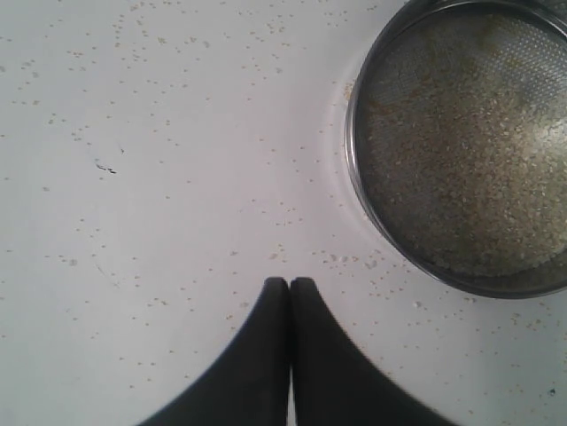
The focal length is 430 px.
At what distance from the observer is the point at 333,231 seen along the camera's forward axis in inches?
12.51

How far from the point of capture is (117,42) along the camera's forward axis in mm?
308

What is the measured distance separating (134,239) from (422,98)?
0.757 ft

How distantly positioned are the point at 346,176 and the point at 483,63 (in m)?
0.130

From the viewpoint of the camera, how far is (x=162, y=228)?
12.20 inches

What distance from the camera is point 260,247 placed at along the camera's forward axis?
1.032 ft

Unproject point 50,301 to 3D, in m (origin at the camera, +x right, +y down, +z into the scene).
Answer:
(-0.161, 0.075, 0.306)

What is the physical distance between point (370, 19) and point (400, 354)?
0.245m

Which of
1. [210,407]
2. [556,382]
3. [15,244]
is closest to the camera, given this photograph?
[210,407]

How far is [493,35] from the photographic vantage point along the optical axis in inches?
12.76

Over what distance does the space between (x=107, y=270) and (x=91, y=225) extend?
3.3 centimetres

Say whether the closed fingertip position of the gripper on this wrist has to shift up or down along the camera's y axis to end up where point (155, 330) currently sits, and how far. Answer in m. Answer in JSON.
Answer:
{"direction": "down", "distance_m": 0.065}

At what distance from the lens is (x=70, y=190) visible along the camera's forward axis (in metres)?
0.306

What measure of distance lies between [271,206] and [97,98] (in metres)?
0.144

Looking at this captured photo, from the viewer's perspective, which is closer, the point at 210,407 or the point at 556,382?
the point at 210,407

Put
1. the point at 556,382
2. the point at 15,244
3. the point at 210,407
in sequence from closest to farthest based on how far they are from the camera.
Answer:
the point at 210,407 < the point at 15,244 < the point at 556,382

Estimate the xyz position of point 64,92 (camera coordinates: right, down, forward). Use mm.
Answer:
(-152, -70, 306)

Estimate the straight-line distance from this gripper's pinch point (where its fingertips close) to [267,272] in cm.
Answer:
19.7

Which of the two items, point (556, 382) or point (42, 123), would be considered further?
point (556, 382)

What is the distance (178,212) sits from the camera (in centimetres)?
31.0

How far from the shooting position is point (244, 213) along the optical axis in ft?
1.029

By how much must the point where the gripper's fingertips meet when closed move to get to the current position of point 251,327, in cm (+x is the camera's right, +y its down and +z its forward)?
(-0.8, -0.5, -3.1)

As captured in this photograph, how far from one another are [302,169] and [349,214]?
1.88 inches

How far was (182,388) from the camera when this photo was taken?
31.2 centimetres

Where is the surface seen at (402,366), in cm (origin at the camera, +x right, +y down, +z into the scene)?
(8.8, 12.7, 32.2)

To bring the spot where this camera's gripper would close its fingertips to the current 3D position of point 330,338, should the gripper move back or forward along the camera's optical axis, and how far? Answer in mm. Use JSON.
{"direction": "back", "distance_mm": 35}

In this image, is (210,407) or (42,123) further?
(42,123)
